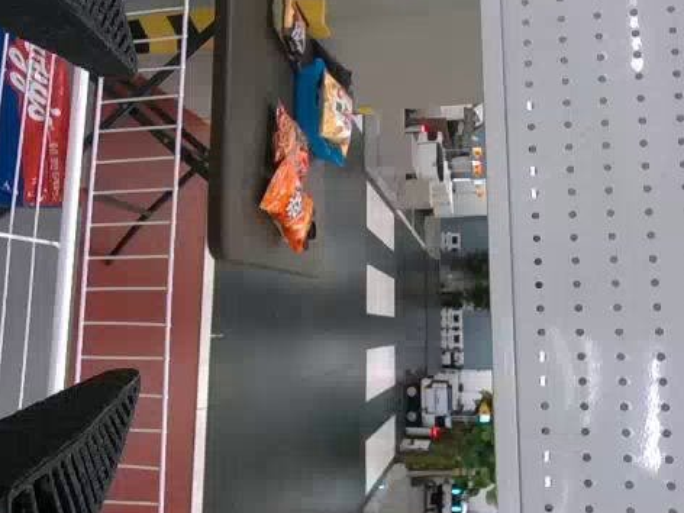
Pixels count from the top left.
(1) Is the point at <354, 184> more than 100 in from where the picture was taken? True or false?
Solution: true
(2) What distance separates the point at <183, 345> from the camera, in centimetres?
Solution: Roughly 254.6 cm from the viewpoint.
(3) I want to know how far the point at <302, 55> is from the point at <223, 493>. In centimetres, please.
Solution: Close to 225.8 cm.
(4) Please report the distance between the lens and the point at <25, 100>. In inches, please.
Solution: I'd estimate 17.9 in.
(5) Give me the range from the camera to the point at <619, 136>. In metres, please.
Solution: 0.376 m, roughly.
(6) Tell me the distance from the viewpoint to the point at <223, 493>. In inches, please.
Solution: It's roughly 115.4 in from the lens.
